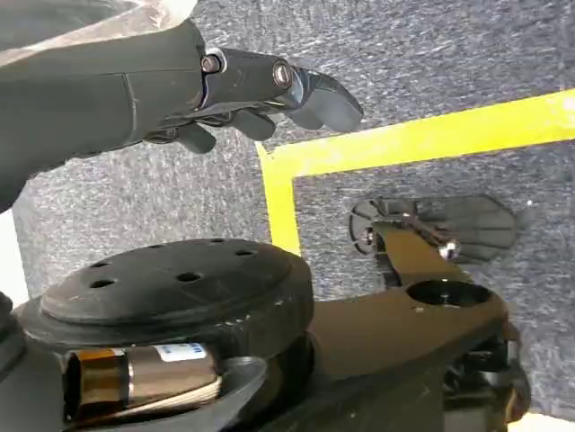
Operator: How far away does pixel (x=226, y=321) sit from the point where this was shot?
a. 10.9 cm
b. 23.0 cm
Robot: a
Operator: Find which of pixel (x=39, y=246) and pixel (x=380, y=394) lies farther from the camera.
a. pixel (x=39, y=246)
b. pixel (x=380, y=394)
Robot: a
Operator: Could you estimate how far pixel (x=513, y=381) is from the camera?
a. 19.3 cm
b. 39.6 cm
Robot: a
Operator: What's the spatial distance between pixel (x=474, y=58) and pixel (x=39, y=246)?
a. 180.9 cm
b. 268.1 cm
c. 397.4 cm
d. 122.1 cm
Robot: d
Operator: Estimate depth: pixel (x=343, y=36).
a. 5.4 cm
b. 25.8 cm
c. 11.8 cm
d. 56.5 cm
Robot: d
